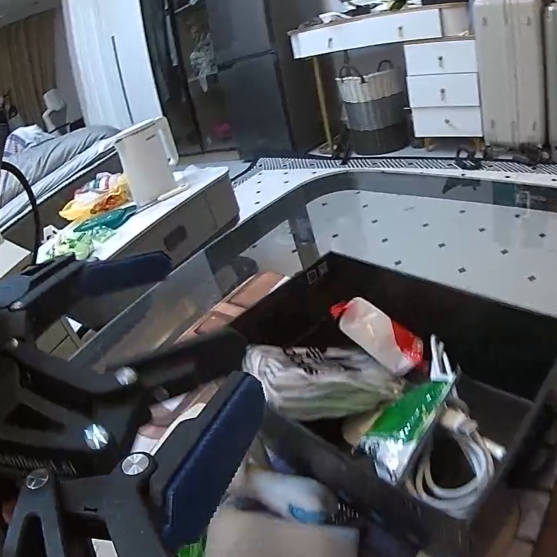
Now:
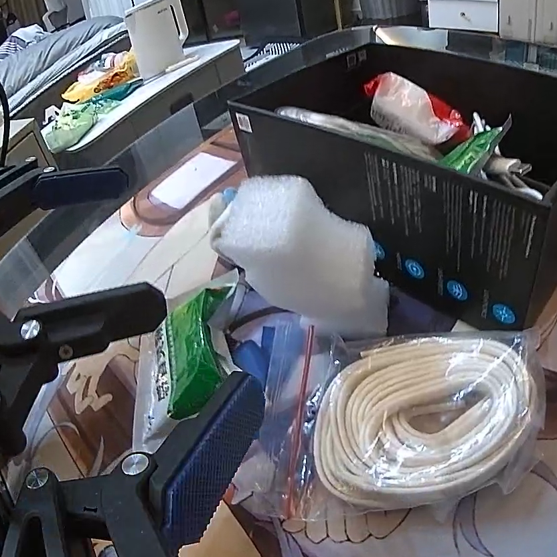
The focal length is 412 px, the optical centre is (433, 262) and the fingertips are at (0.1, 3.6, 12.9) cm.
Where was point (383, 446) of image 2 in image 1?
out of view
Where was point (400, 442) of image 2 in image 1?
out of view
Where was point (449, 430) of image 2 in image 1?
out of view
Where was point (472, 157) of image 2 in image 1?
[423, 420]
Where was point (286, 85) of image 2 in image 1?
[254, 316]
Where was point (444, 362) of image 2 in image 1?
out of view
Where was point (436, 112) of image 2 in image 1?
[398, 342]
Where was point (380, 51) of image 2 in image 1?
[341, 264]
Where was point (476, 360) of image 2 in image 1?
out of view
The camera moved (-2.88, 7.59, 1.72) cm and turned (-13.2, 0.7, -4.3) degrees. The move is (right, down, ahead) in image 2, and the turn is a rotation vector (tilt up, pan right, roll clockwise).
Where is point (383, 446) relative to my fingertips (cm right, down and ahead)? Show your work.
Same point in image 1: out of view, so can't triangulate
Estimated depth ≈ 12.7 cm
Right of the camera ≈ -1.7 cm
Down from the camera ≈ 6.1 cm
From the fingertips = (right, down, depth) - fingertips = (-1.7, 6.1, 12.7) - (0.1, 3.6, 12.9) = (-1.8, 2.5, -0.2) cm
If I closed now, would that point be between the fingertips? no
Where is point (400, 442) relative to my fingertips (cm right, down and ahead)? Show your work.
Same point in image 1: out of view, so can't triangulate
Estimated depth ≈ 12.8 cm
Right of the camera ≈ -1.1 cm
Down from the camera ≈ 6.0 cm
From the fingertips = (right, down, depth) - fingertips = (-1.1, 6.0, 12.8) - (0.1, 3.6, 12.9) = (-1.2, 2.4, -0.1) cm
If I closed now, would that point be between the fingertips? no
